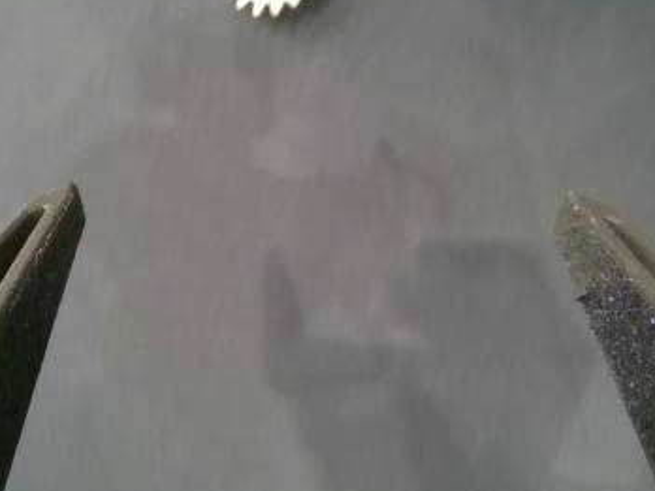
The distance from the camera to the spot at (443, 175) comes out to twenty-seven centimetres.
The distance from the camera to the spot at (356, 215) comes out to twenty-seven centimetres.
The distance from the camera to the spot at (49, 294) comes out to ten centimetres.
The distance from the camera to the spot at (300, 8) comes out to twenty-seven centimetres.
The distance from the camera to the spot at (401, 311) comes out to twenty-seven centimetres.
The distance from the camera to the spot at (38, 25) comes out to twenty-nine centimetres.
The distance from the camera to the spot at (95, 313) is twenty-nine centimetres.
